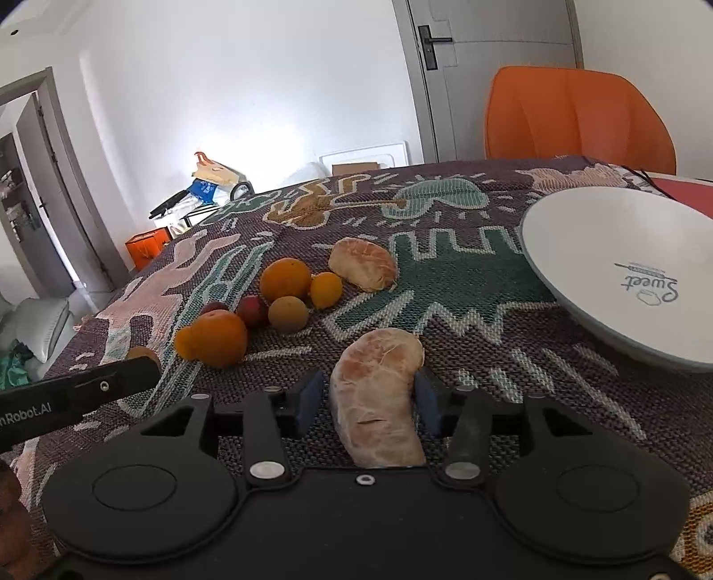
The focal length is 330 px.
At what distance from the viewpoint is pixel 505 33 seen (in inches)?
42.64

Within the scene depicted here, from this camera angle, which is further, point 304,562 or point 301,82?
point 301,82

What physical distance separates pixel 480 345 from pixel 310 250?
0.614 ft

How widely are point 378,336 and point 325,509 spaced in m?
0.092

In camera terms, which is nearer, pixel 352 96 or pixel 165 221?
pixel 352 96

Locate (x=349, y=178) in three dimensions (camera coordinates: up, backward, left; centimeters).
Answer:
(17.3, -47.3, 2.5)

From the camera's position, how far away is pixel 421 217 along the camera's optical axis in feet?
1.059

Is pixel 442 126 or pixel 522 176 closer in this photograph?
pixel 522 176

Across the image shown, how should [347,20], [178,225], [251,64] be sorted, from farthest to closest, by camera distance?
1. [178,225]
2. [251,64]
3. [347,20]

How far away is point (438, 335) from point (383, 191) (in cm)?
24.2

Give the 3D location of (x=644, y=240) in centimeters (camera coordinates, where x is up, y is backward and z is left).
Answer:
(4.5, -19.7, -22.6)

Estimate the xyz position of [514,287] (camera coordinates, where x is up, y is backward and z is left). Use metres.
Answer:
(0.006, -0.207, -0.099)

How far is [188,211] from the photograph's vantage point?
1798 millimetres

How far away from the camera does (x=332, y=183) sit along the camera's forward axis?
0.477 meters

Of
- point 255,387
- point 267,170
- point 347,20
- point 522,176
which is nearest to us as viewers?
point 255,387

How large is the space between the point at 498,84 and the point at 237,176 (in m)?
1.528

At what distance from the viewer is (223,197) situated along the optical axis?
65.03 inches

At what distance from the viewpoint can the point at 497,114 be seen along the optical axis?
56.0 cm

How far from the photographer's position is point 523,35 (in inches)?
41.93

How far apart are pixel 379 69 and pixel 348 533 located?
1.707 m

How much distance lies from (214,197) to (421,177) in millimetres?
1575

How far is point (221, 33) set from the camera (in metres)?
1.260

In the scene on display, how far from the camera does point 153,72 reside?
4.628 ft
